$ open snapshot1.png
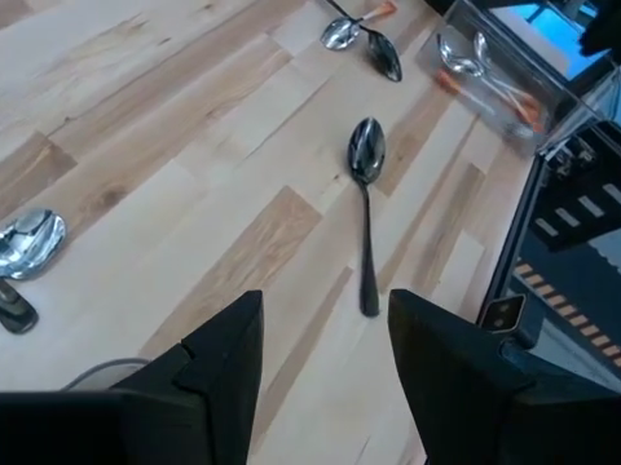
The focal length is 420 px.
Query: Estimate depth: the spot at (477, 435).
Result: 6.7 cm.
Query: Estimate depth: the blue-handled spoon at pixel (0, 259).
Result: 26.0 cm.
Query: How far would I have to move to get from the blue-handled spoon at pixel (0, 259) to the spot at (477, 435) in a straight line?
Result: 30.0 cm.
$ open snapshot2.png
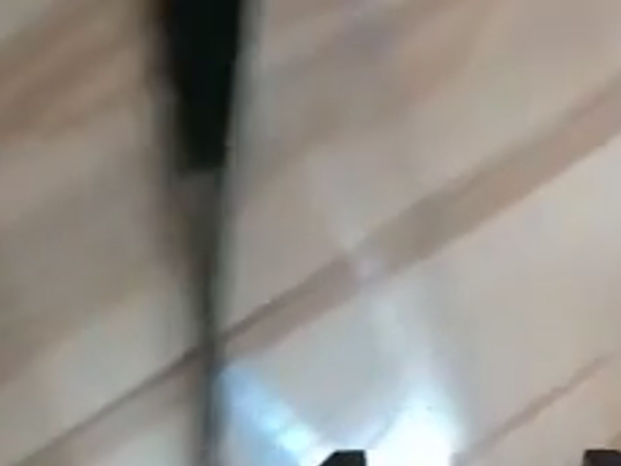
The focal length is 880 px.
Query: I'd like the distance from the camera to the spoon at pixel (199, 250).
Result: 20.8 cm.
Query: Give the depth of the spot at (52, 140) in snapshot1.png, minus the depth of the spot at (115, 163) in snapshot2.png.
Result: 12.2 cm.
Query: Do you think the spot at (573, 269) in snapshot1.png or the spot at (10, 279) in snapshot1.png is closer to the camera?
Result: The spot at (10, 279) in snapshot1.png.
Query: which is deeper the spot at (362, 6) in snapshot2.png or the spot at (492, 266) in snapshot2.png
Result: The spot at (492, 266) in snapshot2.png.
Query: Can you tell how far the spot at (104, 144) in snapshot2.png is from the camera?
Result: 19.3 cm.
